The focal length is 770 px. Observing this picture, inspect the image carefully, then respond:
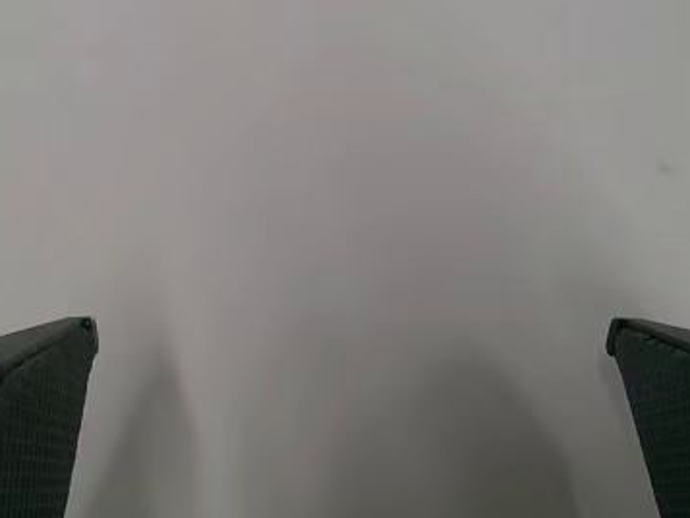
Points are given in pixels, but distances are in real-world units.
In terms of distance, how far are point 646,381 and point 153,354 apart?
7.3 centimetres

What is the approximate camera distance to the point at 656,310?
0.388ft

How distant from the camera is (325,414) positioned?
0.115 m

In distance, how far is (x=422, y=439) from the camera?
112 mm

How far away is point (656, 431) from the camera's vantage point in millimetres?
93

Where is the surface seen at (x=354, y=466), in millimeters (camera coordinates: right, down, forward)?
(1, 30, 111)

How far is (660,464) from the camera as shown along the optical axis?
0.301ft

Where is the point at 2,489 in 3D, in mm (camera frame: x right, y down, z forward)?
(-32, 22, 68)

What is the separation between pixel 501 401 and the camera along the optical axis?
114 millimetres

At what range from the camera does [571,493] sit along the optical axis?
10.5 cm

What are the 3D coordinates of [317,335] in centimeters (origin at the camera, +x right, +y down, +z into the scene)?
(-0.5, 1.2, 12.3)

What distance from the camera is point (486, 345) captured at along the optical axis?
119mm

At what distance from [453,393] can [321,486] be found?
2.4 cm

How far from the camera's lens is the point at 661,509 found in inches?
3.60
